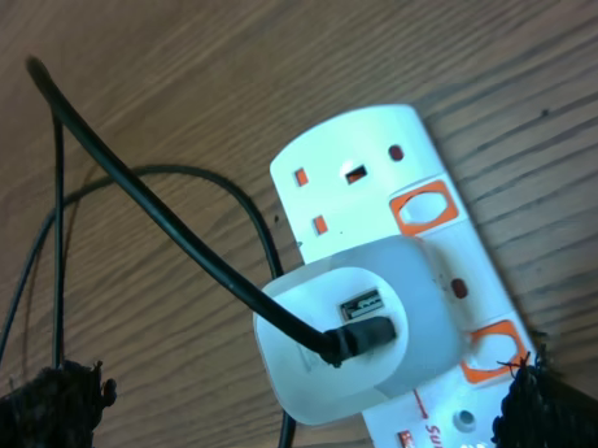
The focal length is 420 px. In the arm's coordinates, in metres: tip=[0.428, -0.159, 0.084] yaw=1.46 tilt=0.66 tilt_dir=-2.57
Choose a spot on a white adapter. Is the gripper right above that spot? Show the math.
White adapter: pixel (379, 279)
Going straight down, the gripper lands at: (356, 357)
Error right in the picture: about 0.007 m
Error up in the picture: about 0.023 m
Picture right, in the arm's axes = (cos(yaw), sin(yaw)) = (cos(1.46), sin(1.46)) = (0.111, 0.994)
Picture up, in the arm's axes = (-sin(yaw), cos(yaw)) = (-0.994, 0.111)
Move = error right * picture right + error up * picture up = 0.007 * (0.111, 0.994) + 0.023 * (-0.994, 0.111) = (-0.022, 0.010) m
New position = tip + move = (0.428, -0.159) + (-0.022, 0.010) = (0.406, -0.149) m
Length of the move = sqrt((-0.022)^2 + 0.010^2) = 0.024 m
Lined up (within 0.02 m)? 0.024 >= 0.02, so no
